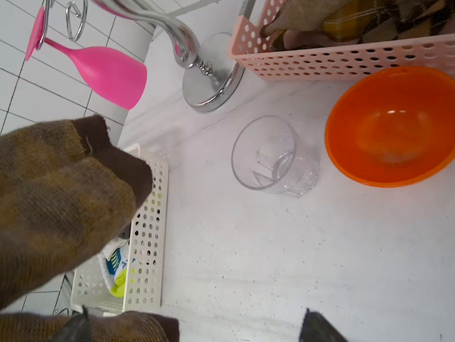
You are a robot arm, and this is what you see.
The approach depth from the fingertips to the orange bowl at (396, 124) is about 21cm.
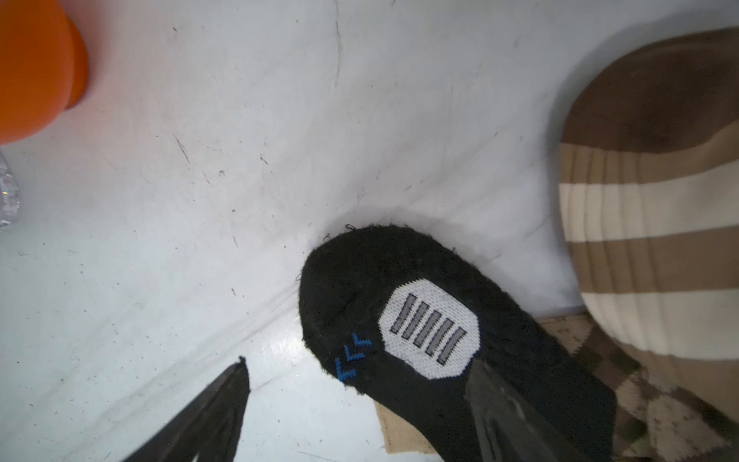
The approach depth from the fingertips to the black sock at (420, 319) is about 4cm.
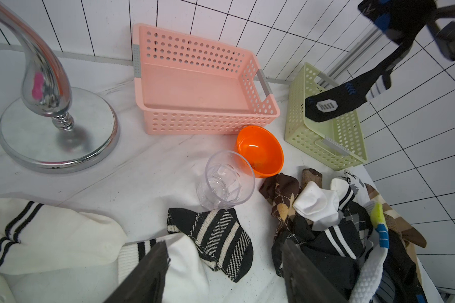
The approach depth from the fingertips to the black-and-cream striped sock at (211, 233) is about 12cm.
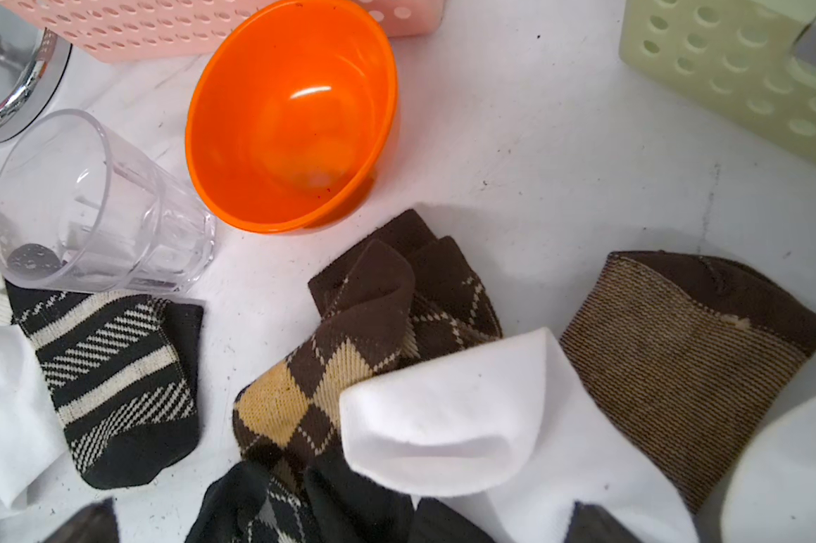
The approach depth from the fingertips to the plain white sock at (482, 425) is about 6cm.
